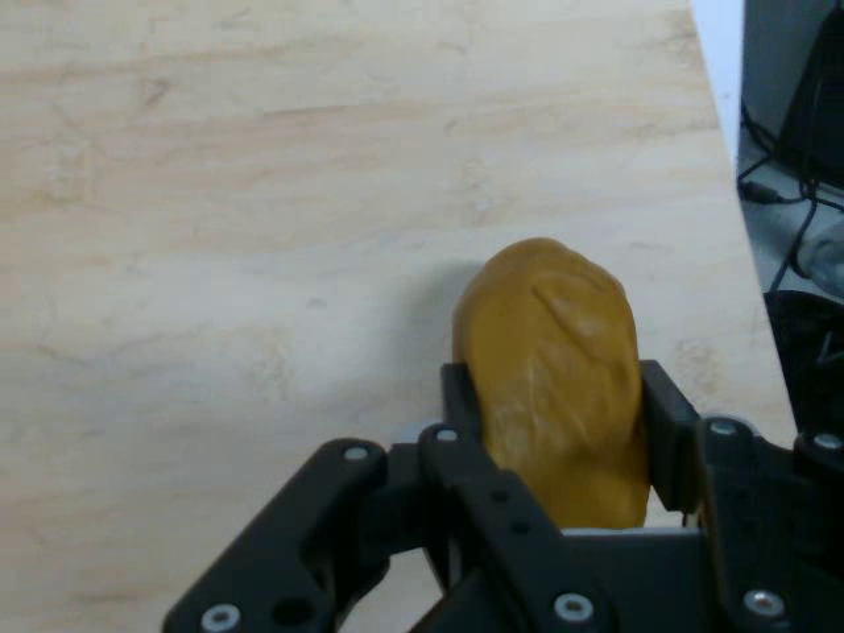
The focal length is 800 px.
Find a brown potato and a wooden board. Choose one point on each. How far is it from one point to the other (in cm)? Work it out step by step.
Brown potato: pixel (557, 376), depth: about 18.3 cm
Wooden board: pixel (264, 238), depth: about 26.0 cm
Offset in the image plane: about 9.1 cm
Depth offset = 26.0 - 18.3 = 7.7 cm
Total distance = sqrt(offset in the image plane^2 + depth offset^2) = sqrt(9.1^2 + 7.7^2) = 11.9 cm
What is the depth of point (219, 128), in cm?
26.8
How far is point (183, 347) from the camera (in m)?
0.250
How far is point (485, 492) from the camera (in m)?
0.123
